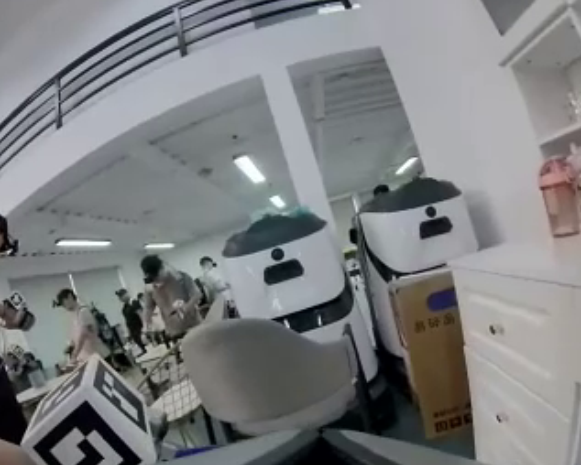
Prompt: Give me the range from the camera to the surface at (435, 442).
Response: 32.0 in

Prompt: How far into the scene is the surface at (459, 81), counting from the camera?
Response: 47.7 in

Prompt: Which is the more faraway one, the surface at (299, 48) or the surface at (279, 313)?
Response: the surface at (299, 48)

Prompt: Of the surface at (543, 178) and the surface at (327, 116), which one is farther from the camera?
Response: the surface at (327, 116)

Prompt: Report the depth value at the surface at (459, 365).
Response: 33.0 in

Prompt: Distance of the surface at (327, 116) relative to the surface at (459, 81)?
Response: 91.3 in

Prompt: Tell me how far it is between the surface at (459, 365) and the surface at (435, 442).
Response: 13.8 in

